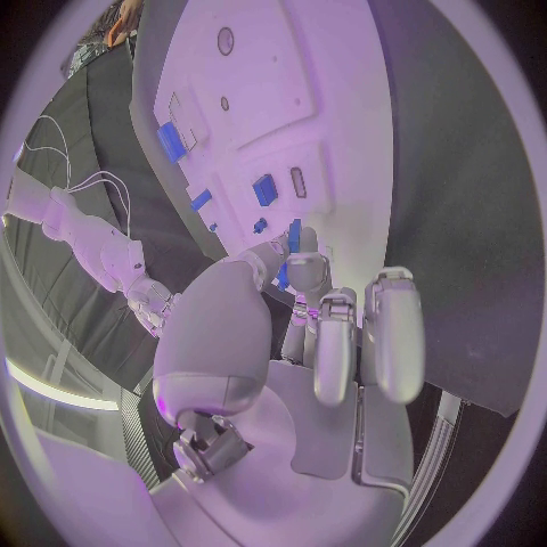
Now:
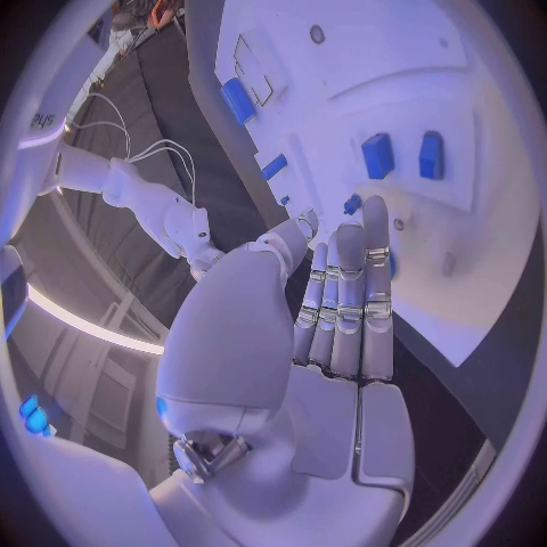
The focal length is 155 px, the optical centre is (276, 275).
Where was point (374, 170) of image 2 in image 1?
[263, 200]
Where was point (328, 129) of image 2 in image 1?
[237, 171]
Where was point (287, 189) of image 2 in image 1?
[214, 218]
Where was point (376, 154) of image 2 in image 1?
[263, 189]
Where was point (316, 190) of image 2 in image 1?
[234, 218]
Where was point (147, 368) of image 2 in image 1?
[95, 428]
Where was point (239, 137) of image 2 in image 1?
[173, 171]
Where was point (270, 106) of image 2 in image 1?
[197, 150]
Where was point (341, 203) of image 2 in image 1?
[252, 225]
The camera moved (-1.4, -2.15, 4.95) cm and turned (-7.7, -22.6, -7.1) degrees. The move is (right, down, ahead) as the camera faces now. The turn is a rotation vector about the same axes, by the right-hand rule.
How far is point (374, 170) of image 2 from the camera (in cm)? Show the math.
In image 1: (263, 200)
Lens distortion: too large to triangulate
Depth by eye ~ 8.2 cm
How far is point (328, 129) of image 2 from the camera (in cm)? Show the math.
In image 1: (237, 171)
Lens distortion: too large to triangulate
Depth by eye ~ 11.6 cm
